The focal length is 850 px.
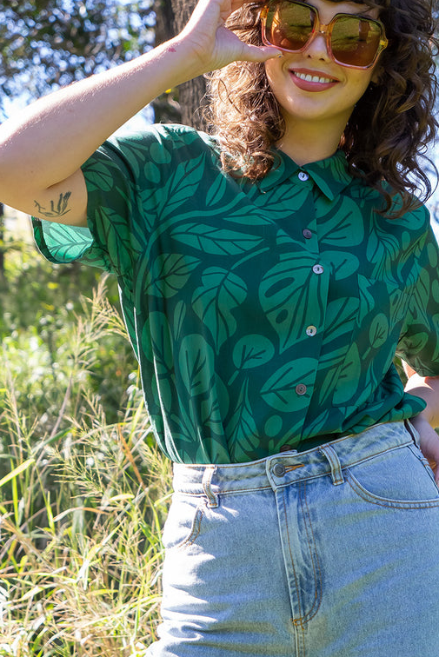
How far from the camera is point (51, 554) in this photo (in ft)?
9.56

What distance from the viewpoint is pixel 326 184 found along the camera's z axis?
5.64ft

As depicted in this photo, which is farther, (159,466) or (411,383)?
(159,466)

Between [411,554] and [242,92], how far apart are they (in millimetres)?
1005

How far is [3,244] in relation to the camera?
29.4 feet

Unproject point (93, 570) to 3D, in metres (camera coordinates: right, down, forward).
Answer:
(-0.43, 0.82, 2.85)

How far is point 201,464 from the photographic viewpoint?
5.06ft

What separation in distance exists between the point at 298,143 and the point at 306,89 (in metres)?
0.12

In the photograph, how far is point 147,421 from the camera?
3.02 m

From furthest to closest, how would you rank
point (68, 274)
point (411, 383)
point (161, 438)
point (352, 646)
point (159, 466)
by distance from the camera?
1. point (68, 274)
2. point (159, 466)
3. point (411, 383)
4. point (161, 438)
5. point (352, 646)

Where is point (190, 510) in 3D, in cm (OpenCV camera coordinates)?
(-5, 33, 153)

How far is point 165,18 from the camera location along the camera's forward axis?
430cm

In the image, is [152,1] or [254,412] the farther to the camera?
[152,1]

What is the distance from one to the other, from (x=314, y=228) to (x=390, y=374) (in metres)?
0.36

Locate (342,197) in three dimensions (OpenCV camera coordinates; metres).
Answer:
(0.25, -0.27, 1.74)

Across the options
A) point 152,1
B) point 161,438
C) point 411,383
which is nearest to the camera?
point 161,438

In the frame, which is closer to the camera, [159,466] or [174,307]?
[174,307]

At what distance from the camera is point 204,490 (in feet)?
4.95

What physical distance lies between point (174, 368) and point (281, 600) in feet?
1.51

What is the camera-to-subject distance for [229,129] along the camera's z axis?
1.74 metres

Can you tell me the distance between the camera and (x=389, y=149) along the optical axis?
1824 millimetres

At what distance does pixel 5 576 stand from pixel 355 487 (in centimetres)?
141

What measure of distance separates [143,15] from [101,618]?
5.42 m
